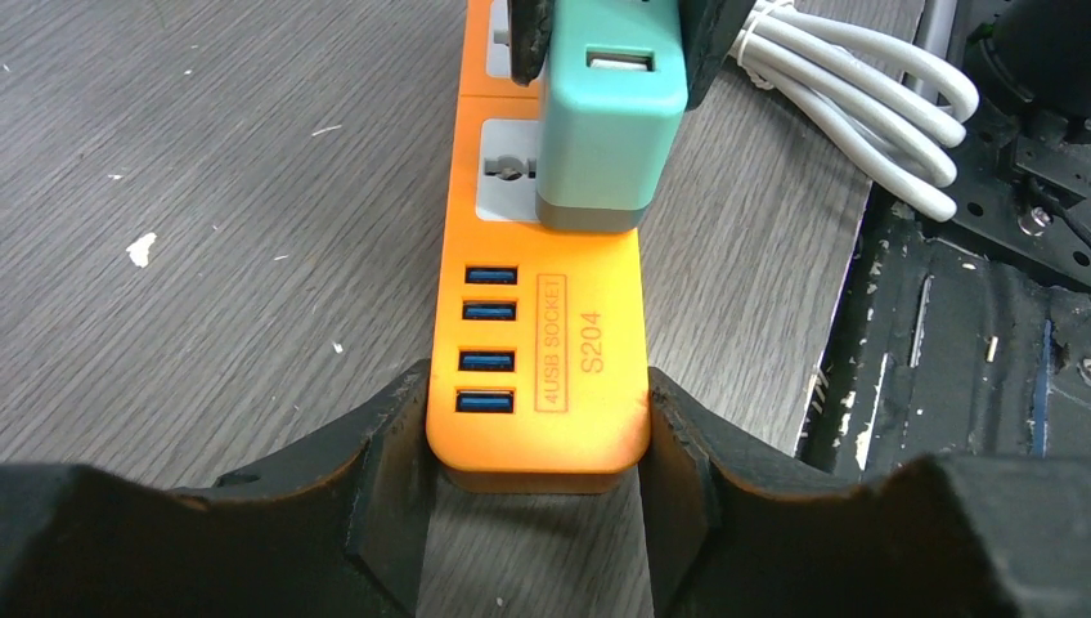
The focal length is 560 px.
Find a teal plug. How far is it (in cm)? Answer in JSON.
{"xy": [615, 93], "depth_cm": 9.8}
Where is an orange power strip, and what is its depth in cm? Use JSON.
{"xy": [539, 421], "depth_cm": 11.7}
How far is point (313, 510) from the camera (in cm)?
6.5
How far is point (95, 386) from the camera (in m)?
0.138
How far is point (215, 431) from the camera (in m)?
0.138
